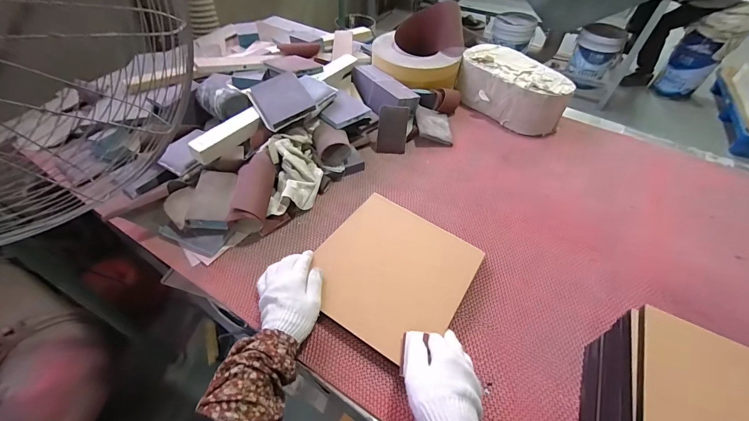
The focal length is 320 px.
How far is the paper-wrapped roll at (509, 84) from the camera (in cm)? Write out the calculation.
Edges: (461, 62), (563, 113)
True size ~ 29.8 cm
Apparent size = sqrt((563 - 461)**2 + (113 - 62)**2) = 114 px
Distance = focal length * true size / apparent size = 320 * 29.8 / 114 = 83.6 cm
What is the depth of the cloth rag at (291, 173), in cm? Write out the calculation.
Edges: (302, 129), (302, 210)
True size ~ 16.6 cm
Apparent size = 210 - 129 = 81 px
Distance = focal length * true size / apparent size = 320 * 16.6 / 81 = 65.6 cm
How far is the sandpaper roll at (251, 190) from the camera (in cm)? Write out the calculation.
Edges: (264, 148), (244, 232)
True size ~ 16.5 cm
Apparent size = sqrt((264 - 244)**2 + (232 - 148)**2) = 86 px
Distance = focal length * true size / apparent size = 320 * 16.5 / 86 = 61.4 cm
